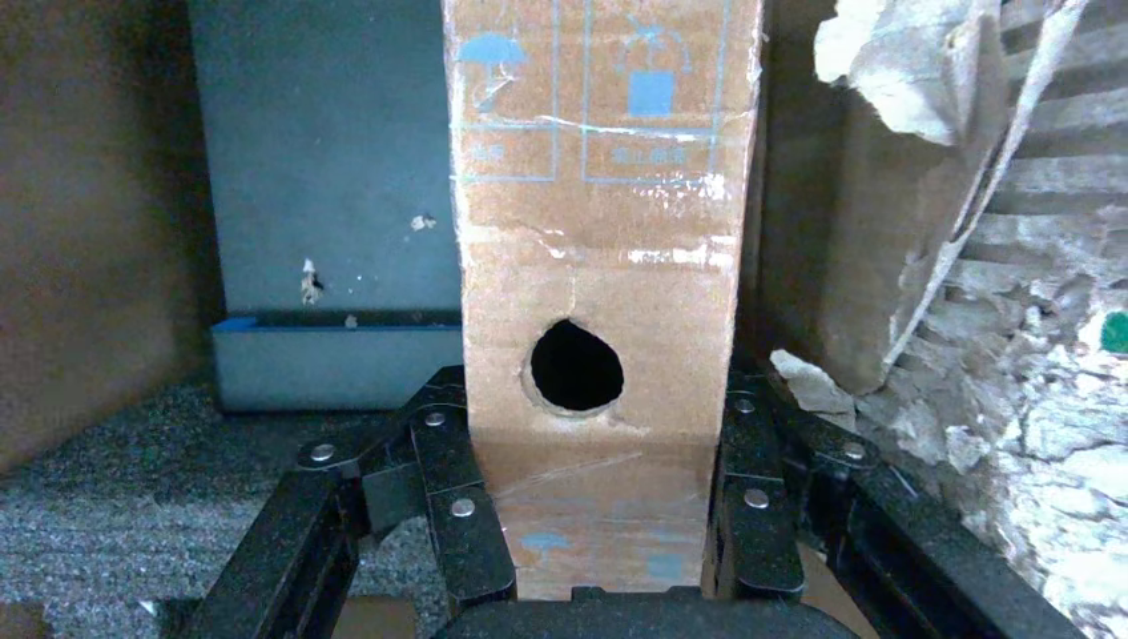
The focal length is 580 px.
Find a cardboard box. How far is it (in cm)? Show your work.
Location: (604, 240)
Edge pixels: (462, 299), (736, 299)
Size in the image = 736 - 462 = 274 px
Real size: about 4.9 cm
Depth = focal length * real size / size in the image = 580 * 4.9 / 274 = 10.4 cm
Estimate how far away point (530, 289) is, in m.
0.103
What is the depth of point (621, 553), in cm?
12.1
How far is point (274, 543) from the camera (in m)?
0.086
